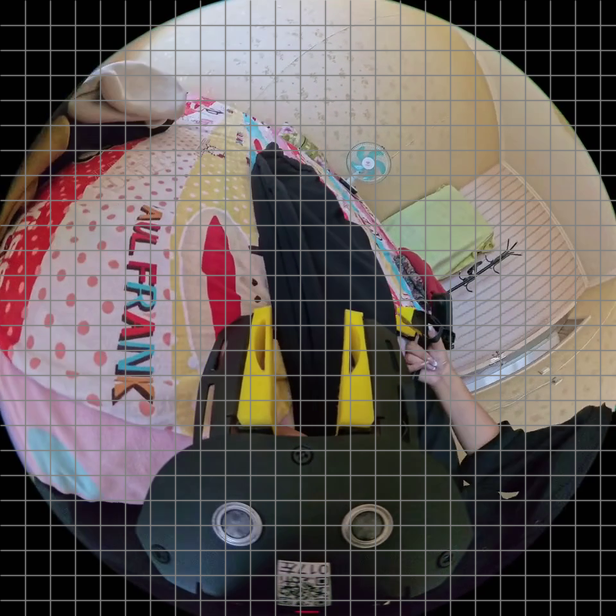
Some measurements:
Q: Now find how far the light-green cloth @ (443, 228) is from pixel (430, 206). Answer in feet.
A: 1.2 ft.
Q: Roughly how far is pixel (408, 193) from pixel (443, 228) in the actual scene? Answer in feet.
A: 2.1 ft.
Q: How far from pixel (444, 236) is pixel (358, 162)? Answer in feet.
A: 4.7 ft.
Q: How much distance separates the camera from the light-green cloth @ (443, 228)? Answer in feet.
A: 5.9 ft.
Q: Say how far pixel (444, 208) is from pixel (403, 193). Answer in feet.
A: 2.0 ft.
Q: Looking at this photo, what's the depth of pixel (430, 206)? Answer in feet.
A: 6.0 ft.
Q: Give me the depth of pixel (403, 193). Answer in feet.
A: 5.9 ft.
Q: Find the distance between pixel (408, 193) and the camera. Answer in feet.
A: 5.9 ft.
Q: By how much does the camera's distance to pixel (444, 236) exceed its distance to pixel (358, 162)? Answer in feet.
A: 1.9 ft.
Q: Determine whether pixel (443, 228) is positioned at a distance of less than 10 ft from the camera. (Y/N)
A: Y.
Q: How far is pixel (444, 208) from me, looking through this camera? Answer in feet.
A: 5.7 ft.
